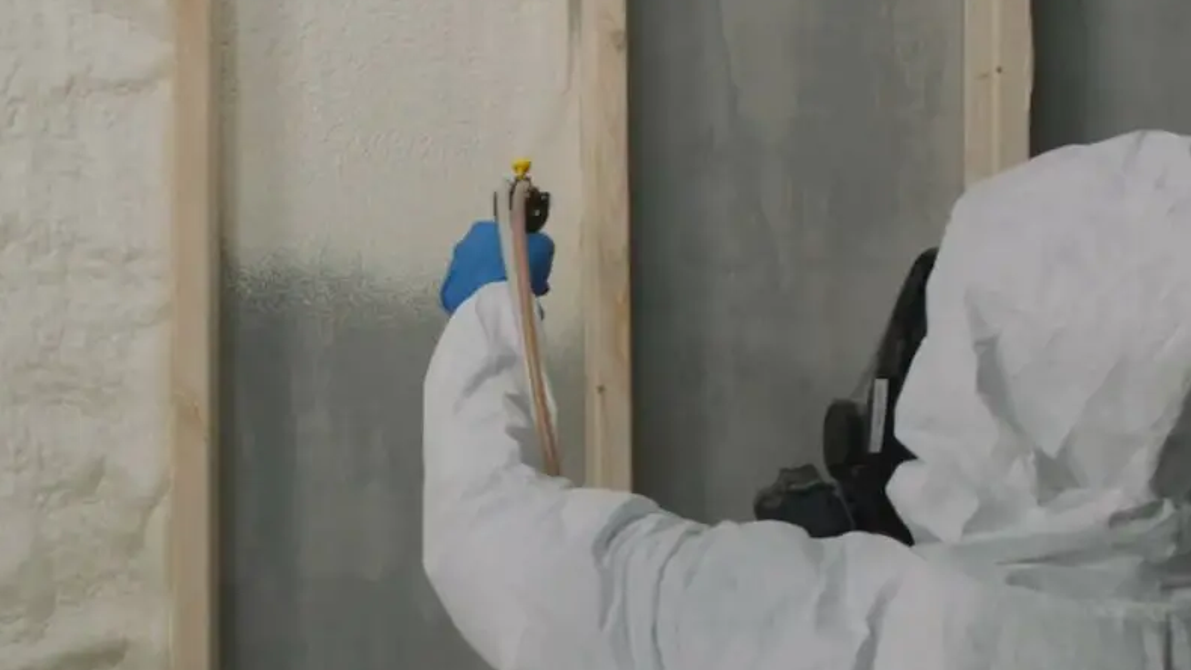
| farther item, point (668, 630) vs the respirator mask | The respirator mask |
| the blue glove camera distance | 1.63 m |
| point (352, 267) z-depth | 1.99 m |
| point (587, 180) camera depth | 1.94 m |
